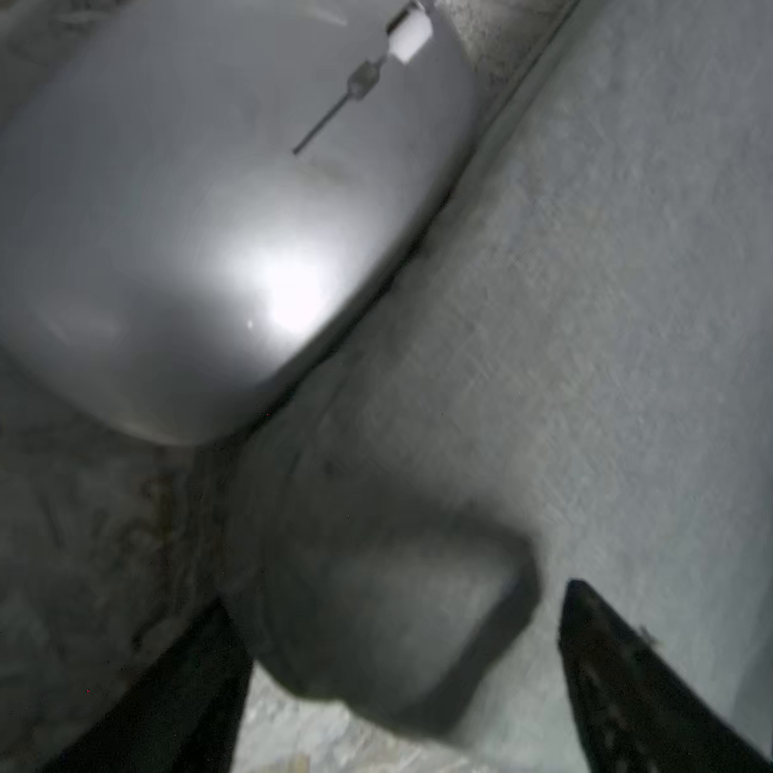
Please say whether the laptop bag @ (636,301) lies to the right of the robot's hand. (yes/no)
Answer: yes
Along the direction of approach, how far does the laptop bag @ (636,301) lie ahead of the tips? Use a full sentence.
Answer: Moving straight along its axis, the tool tip reaches the level of the laptop bag @ (636,301) after 4.6 cm.
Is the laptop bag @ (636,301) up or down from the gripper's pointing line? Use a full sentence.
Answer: In the gripper's own frame, the vertical direction toward the laptop bag @ (636,301) is up.
